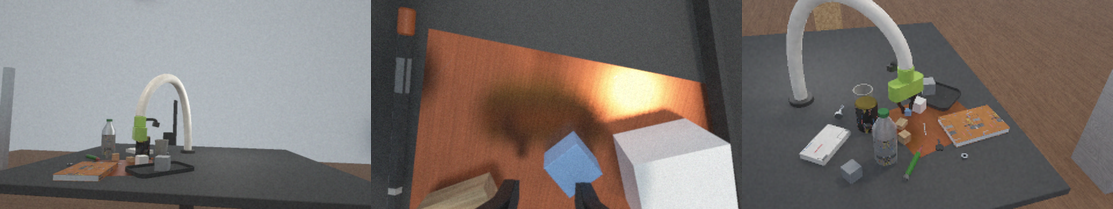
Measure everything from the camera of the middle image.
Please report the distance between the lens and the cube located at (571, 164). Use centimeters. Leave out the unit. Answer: 15.0
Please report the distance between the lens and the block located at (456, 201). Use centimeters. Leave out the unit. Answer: 15.7
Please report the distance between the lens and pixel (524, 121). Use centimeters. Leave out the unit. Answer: 16.8
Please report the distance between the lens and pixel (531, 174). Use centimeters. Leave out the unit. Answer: 17.5
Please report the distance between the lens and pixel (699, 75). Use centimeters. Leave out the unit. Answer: 16.5
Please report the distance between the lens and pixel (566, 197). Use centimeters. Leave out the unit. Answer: 17.9
